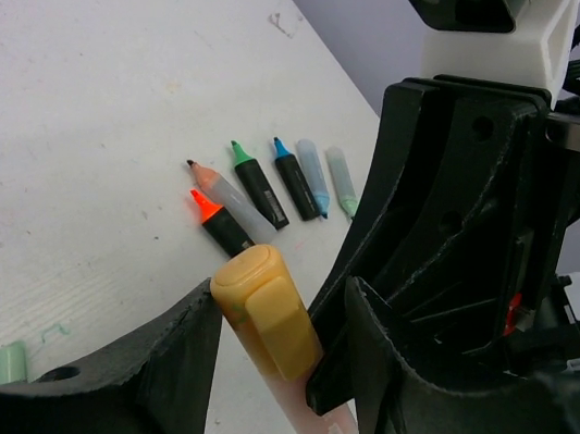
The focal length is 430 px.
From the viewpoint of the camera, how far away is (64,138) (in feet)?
1.059

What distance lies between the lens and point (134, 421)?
67mm

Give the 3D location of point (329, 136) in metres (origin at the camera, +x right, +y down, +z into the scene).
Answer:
(0.052, -0.105, 0.552)

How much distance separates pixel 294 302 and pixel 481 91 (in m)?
0.094

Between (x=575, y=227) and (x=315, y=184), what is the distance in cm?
45.2

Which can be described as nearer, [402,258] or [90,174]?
[402,258]

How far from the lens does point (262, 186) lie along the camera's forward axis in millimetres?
409

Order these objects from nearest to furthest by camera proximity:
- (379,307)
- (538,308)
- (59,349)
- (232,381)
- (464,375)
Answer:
(464,375)
(379,307)
(538,308)
(59,349)
(232,381)

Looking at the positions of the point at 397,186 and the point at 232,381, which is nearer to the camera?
the point at 397,186

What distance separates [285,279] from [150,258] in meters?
0.219

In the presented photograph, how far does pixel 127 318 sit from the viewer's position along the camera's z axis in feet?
0.955

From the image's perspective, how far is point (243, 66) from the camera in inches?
19.91

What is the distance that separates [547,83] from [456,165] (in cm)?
4.0

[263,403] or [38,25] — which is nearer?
[263,403]

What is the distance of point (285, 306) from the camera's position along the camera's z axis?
0.128 metres

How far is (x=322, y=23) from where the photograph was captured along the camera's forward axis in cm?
71.3

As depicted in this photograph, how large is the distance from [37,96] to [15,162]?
63mm

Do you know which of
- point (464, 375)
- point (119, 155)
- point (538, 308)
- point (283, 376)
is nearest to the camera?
point (464, 375)

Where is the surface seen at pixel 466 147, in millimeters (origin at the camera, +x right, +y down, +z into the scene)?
(57, -23, 134)

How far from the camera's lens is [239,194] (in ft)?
1.279

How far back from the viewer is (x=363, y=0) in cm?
66.3

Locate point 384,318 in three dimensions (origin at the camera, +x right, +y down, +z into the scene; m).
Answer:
(0.023, 0.024, 0.101)
